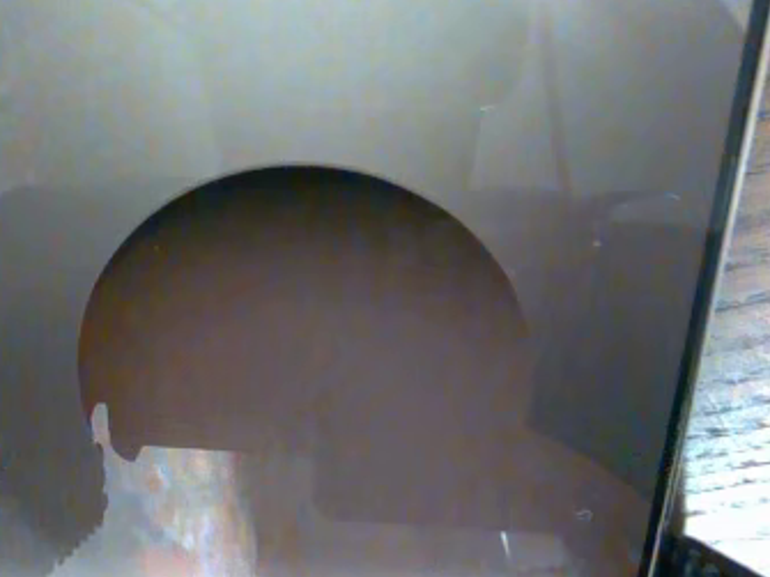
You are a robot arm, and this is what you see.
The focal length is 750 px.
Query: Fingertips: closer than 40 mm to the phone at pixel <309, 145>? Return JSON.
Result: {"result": false}
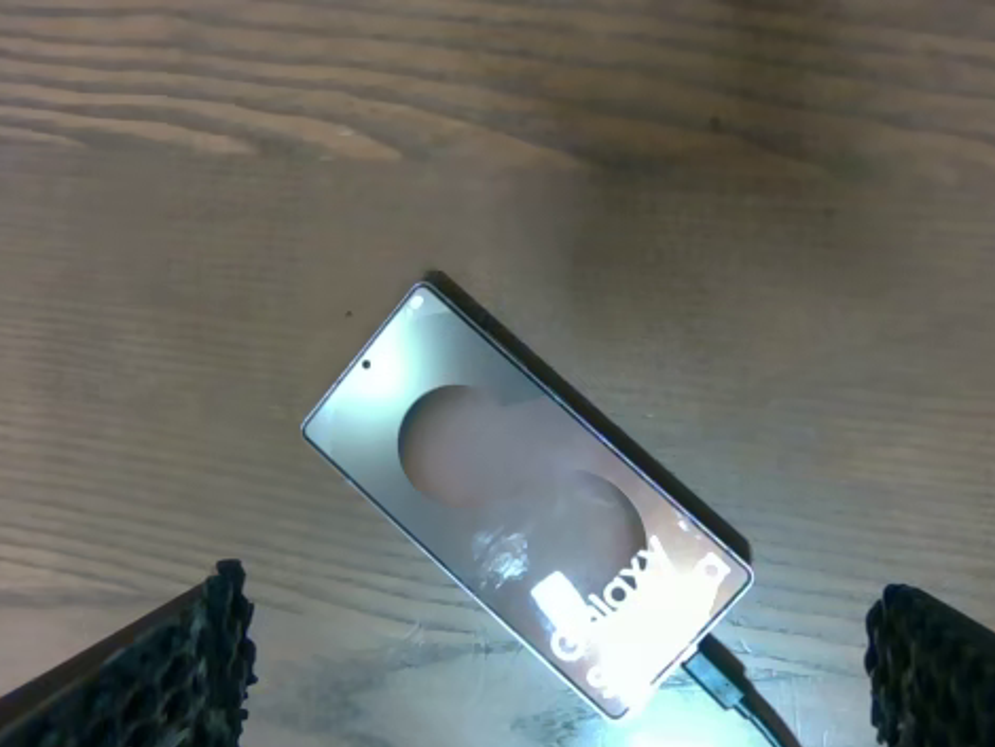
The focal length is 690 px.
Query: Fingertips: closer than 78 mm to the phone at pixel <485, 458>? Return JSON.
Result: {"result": false}
